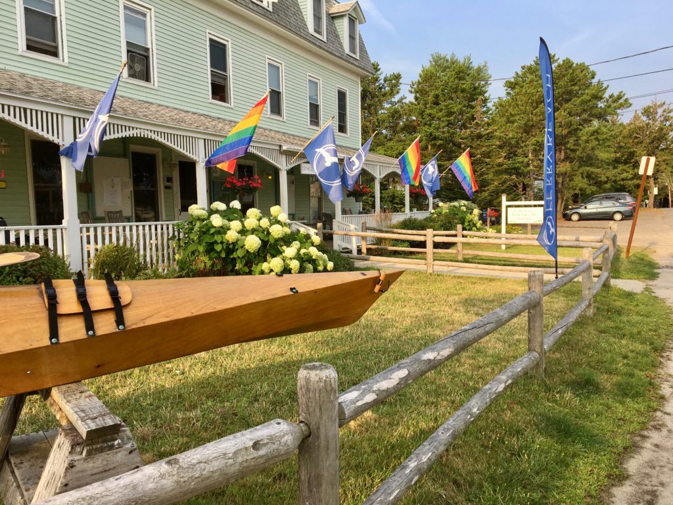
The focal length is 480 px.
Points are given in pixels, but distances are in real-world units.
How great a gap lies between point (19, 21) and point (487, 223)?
23.9 metres

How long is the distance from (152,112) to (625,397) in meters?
10.1

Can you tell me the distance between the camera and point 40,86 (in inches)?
345

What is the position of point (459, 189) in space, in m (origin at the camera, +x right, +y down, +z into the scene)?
(7.87, -4.07, 31.12)

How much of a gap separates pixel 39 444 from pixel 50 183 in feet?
30.7

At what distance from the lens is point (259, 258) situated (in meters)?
8.09

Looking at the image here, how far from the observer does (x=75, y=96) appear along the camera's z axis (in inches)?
354

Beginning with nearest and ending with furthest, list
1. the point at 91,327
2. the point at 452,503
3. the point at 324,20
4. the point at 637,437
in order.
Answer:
1. the point at 91,327
2. the point at 452,503
3. the point at 637,437
4. the point at 324,20

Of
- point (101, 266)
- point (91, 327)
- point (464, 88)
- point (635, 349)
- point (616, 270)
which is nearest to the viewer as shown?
point (91, 327)

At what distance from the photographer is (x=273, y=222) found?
850 cm

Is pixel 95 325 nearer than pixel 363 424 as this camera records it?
Yes

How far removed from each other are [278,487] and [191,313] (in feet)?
4.21

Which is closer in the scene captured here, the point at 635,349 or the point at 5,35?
the point at 635,349

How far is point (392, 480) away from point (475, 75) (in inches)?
1507

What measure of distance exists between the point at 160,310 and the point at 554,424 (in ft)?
9.59

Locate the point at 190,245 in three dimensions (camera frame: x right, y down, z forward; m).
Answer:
(-2.39, -0.11, 7.96)

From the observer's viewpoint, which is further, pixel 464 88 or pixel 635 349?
pixel 464 88

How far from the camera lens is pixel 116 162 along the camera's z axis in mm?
11172

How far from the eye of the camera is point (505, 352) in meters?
5.21

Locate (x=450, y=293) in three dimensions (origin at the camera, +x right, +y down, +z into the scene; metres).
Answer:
(2.04, 0.74, 8.68)

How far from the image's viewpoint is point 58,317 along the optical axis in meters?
1.86

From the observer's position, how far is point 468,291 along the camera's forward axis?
8.88 meters

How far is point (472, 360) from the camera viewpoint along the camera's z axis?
495 cm
